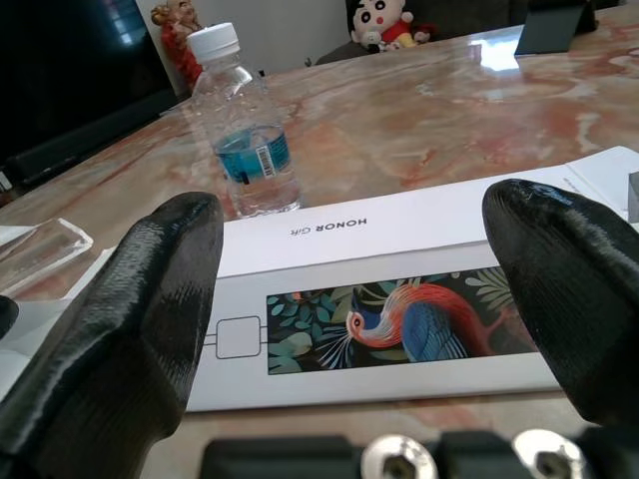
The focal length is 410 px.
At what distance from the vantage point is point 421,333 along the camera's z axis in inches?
6.46

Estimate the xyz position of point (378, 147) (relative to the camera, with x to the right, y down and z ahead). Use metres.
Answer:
(0.061, -0.091, 0.414)

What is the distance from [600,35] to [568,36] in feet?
0.265

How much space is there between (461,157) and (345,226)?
0.178 meters

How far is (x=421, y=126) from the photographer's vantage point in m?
0.433

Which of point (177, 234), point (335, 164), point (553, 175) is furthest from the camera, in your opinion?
point (335, 164)

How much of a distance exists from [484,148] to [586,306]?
31.2 centimetres

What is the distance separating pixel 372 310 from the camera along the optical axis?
0.172 metres

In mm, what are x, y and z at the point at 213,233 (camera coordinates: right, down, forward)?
(-23, -1, 88)

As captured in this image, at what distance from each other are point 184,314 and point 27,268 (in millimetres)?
375

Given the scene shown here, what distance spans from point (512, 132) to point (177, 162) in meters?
0.428

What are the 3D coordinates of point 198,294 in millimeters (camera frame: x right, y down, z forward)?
(-23, 11, 78)

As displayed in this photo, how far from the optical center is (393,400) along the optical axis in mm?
161

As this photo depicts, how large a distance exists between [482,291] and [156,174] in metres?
0.488

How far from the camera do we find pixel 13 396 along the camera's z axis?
0.052 meters

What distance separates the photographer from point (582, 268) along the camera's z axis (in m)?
0.065

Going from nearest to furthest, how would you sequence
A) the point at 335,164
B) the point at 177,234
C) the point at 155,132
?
the point at 177,234
the point at 335,164
the point at 155,132

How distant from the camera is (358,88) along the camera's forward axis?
664mm

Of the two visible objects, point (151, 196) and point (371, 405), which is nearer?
point (371, 405)

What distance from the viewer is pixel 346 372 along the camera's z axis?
0.547 feet

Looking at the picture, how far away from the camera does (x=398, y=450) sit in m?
0.064

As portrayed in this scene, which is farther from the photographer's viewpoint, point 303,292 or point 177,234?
point 303,292

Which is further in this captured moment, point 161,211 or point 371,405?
point 371,405
